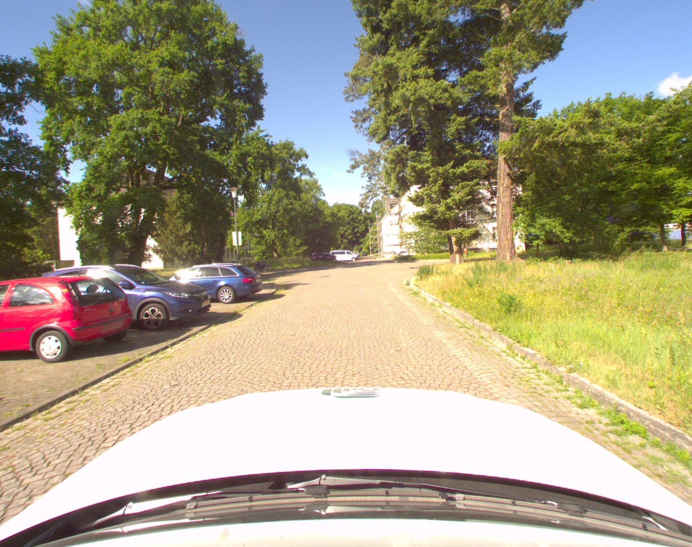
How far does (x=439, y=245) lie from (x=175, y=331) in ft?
140

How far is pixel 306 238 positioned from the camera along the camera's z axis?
75.8 metres

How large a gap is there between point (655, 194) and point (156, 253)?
167 feet

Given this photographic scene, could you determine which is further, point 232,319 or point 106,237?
point 106,237

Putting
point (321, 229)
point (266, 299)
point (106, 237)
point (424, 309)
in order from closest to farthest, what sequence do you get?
point (424, 309), point (266, 299), point (106, 237), point (321, 229)

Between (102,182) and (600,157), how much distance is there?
3445cm

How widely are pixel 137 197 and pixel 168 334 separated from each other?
21.3 metres

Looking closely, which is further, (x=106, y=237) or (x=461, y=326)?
(x=106, y=237)

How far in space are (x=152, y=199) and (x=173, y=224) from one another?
21.6 metres

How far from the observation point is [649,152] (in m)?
23.9

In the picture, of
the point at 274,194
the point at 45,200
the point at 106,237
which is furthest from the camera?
the point at 274,194

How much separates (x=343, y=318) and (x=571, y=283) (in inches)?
218

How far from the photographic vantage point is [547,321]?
19.2 ft

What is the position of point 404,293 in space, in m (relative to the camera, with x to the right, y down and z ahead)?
(2.20, 0.74, 13.43)

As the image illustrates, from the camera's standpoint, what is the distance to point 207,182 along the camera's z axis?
94.3 feet

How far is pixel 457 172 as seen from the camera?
738 inches

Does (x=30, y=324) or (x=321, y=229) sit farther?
(x=321, y=229)

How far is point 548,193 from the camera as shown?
19.4 metres

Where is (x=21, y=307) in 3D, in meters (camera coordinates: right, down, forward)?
(-5.69, 0.58, 6.27)

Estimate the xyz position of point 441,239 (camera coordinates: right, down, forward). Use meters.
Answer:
(12.74, -4.48, 47.12)

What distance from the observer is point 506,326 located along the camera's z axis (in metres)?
6.17

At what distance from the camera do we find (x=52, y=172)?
18910 millimetres

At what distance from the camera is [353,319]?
27.4ft
